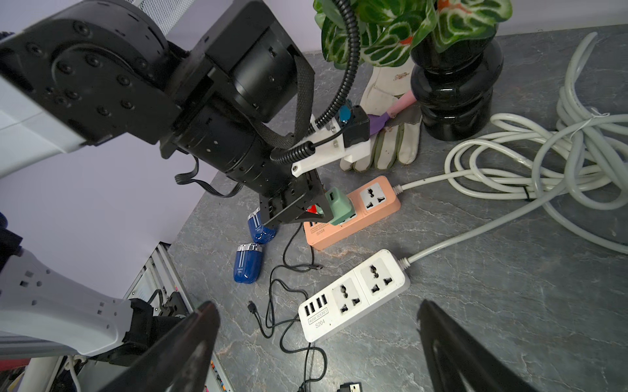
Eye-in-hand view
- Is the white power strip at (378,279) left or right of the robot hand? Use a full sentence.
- To grasp the white power strip at (378,279), the jaws have to slide right.
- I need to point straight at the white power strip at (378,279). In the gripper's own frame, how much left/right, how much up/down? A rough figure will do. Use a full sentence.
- To line the gripper up with the white power strip at (378,279) in its own frame, it should move 8 centimeters right and 14 centimeters down.
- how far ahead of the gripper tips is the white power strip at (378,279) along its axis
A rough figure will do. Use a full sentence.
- Along the gripper's pointing direction, the white power strip at (378,279) lies ahead of the fingertips by 15 centimeters.
